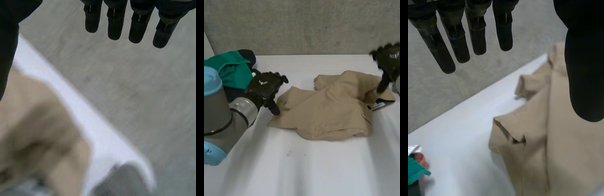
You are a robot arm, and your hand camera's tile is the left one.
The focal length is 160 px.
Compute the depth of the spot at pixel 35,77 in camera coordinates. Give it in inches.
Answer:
Roughly 20.3in
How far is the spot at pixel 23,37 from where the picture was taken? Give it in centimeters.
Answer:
Roughly 68.0cm
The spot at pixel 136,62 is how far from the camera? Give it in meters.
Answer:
Roughly 0.608m
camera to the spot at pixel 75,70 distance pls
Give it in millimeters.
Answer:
Roughly 664mm
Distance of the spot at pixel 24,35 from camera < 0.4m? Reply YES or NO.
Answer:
NO
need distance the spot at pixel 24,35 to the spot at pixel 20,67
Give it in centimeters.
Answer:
Roughly 27.4cm
